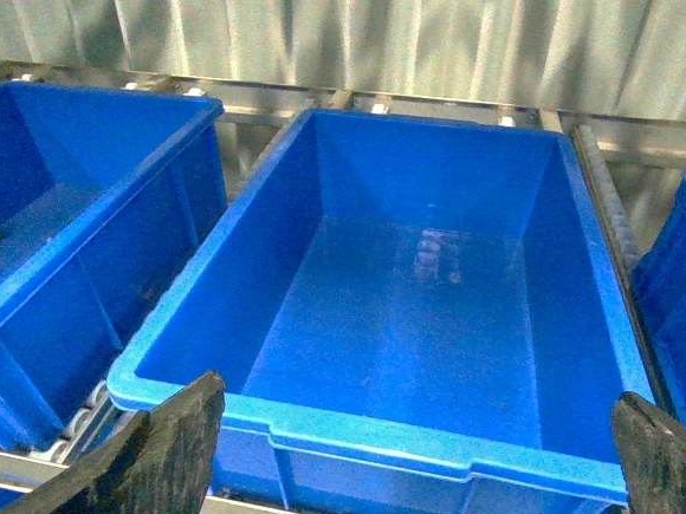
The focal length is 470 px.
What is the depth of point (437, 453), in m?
0.263
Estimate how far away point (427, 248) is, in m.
0.705
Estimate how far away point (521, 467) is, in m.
0.259
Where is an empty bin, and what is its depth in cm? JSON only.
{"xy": [351, 431], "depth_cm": 27.2}
